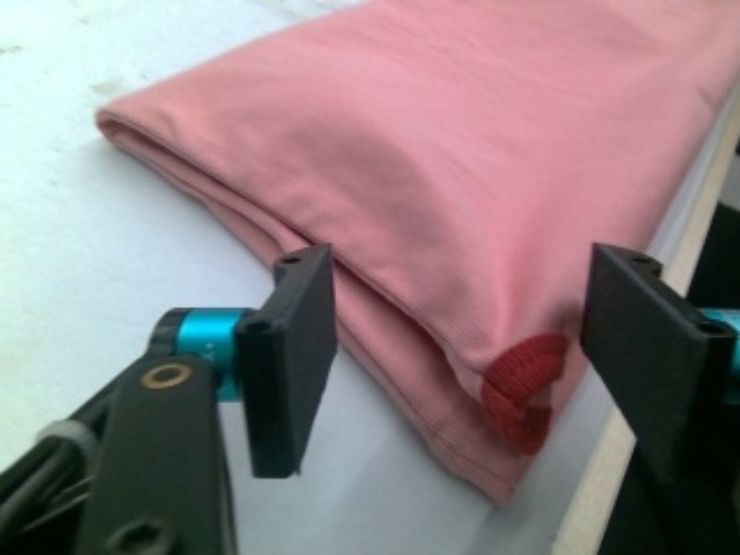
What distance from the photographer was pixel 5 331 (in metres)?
0.13

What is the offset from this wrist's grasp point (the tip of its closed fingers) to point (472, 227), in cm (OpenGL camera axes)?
(0.4, 1.9, -0.4)

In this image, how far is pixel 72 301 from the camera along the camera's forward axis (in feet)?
0.45

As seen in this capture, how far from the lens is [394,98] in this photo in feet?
0.57

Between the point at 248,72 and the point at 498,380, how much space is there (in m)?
0.14

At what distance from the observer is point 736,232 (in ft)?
1.04

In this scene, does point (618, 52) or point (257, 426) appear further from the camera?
point (618, 52)

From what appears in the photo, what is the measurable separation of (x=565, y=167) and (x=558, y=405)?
89 mm

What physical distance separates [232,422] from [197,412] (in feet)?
0.14

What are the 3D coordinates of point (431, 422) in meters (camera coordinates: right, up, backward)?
(0.012, -0.029, -0.099)

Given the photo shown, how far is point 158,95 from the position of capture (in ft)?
0.56

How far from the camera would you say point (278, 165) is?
145mm

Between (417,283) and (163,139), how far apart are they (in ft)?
0.32

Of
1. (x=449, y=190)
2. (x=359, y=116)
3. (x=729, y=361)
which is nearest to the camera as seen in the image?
(x=729, y=361)

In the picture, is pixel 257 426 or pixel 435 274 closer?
pixel 257 426

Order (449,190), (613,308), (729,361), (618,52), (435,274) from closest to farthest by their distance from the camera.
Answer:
(729,361) < (613,308) < (435,274) < (449,190) < (618,52)

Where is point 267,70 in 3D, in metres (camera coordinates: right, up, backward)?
(-0.035, 0.071, -0.175)

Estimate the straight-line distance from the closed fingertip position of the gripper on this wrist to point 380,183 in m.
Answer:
0.04

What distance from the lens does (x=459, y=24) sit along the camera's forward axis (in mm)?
232

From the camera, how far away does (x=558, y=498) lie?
0.11 metres

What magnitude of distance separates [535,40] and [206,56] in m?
0.15

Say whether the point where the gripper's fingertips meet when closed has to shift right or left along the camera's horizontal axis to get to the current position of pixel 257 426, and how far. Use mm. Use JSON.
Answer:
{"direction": "left", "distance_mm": 36}

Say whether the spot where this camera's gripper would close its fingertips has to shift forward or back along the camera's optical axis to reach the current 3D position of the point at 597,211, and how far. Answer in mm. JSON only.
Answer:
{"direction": "forward", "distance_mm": 28}

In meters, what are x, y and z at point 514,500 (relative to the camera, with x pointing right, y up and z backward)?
(0.031, -0.047, -0.103)

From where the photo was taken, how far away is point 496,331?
95 mm

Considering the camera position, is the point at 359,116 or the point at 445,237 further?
the point at 359,116

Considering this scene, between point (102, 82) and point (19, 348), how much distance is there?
0.408 feet
